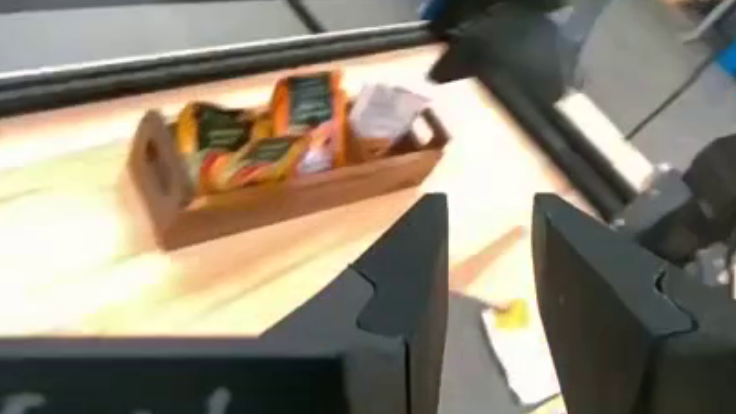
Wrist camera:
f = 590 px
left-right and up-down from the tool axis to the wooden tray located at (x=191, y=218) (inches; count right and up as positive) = -6.8, -5.4
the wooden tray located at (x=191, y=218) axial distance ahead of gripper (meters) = 0.244
